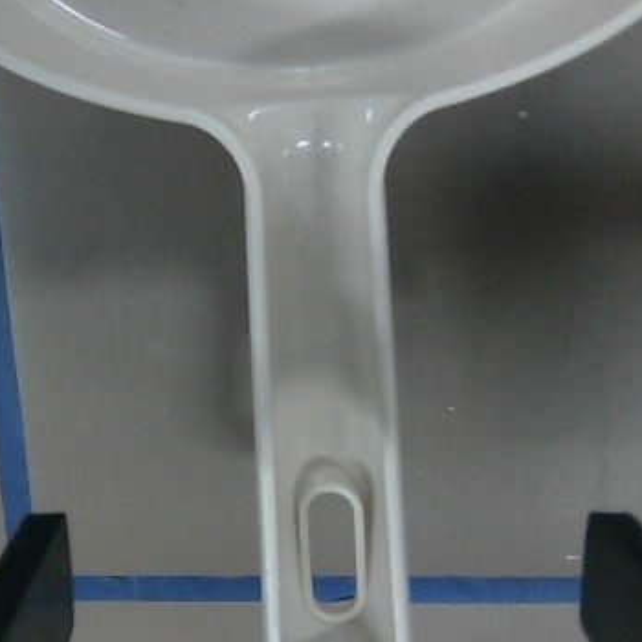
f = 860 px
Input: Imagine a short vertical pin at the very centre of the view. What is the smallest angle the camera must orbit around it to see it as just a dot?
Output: 15 deg
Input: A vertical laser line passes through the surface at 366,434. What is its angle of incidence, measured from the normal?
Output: 39 deg
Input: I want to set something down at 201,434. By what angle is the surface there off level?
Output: 0 deg
